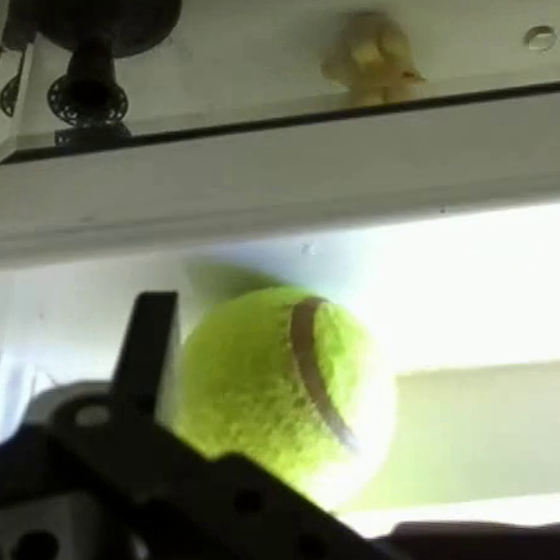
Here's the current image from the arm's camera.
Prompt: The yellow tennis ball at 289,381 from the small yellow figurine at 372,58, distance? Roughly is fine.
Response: That's roughly 333 millimetres.

